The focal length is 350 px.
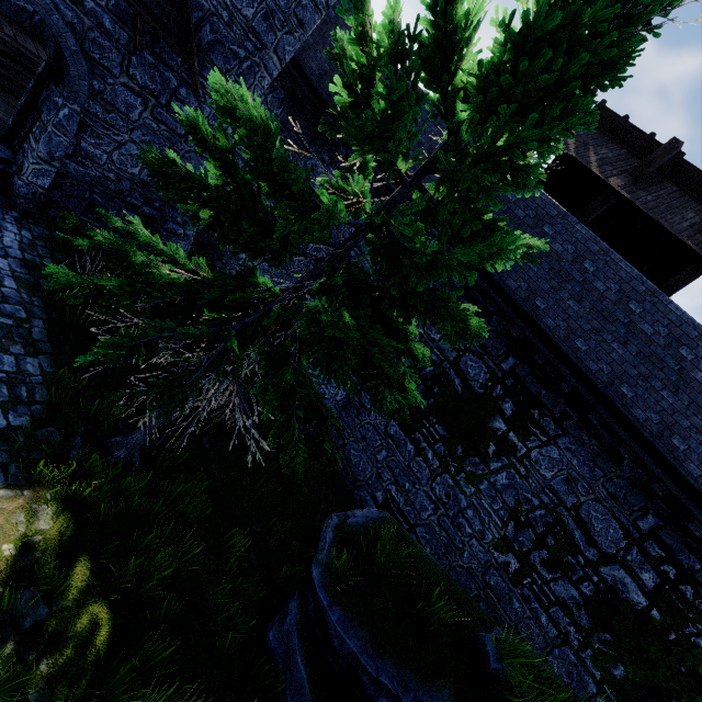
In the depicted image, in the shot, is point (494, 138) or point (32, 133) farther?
point (32, 133)

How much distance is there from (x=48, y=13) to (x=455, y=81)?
8.35m

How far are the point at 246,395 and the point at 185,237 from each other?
592 cm

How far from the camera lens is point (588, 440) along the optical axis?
9383 millimetres

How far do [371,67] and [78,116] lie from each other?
8.76 meters

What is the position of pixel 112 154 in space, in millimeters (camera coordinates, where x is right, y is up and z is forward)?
(-6303, 5202, 9273)

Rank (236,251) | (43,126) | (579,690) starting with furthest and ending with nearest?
(579,690) > (43,126) > (236,251)

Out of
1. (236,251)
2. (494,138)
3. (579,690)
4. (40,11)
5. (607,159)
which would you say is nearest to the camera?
(494,138)

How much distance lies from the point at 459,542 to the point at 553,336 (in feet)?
21.6

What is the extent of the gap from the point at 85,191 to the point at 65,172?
57 centimetres

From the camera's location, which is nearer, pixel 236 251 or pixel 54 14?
pixel 236 251

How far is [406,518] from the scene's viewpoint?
11.2m

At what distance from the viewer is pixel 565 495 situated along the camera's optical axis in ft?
31.1

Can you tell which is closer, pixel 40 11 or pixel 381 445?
pixel 40 11

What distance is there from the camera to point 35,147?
27.5 feet

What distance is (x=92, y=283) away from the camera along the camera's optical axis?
12.1 ft

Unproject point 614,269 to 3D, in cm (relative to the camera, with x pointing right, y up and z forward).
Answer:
(686, 212, 912)

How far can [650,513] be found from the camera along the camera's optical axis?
8664mm

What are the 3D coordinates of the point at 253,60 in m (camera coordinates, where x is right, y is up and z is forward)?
(-2.58, 7.71, 9.33)

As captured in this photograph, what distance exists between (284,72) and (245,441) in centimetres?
1261

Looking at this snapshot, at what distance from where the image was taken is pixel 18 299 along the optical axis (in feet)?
22.6

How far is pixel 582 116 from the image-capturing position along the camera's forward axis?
3029mm

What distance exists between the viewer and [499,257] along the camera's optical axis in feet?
10.9
